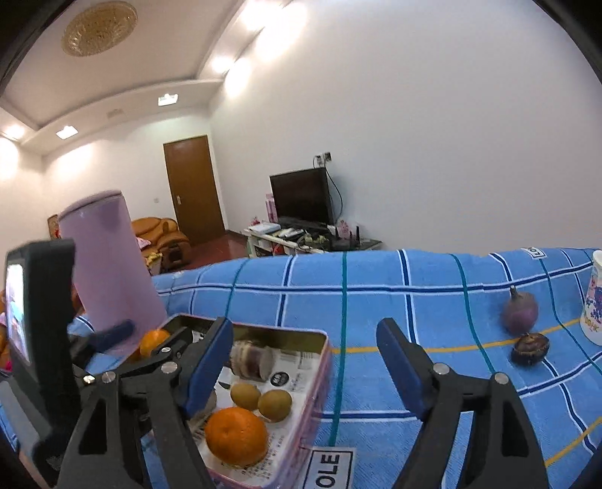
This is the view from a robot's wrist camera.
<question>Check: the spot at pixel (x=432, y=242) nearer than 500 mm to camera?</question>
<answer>no</answer>
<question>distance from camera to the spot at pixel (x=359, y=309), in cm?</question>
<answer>26.6 cm</answer>
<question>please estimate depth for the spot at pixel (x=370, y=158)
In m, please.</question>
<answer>1.390 m</answer>
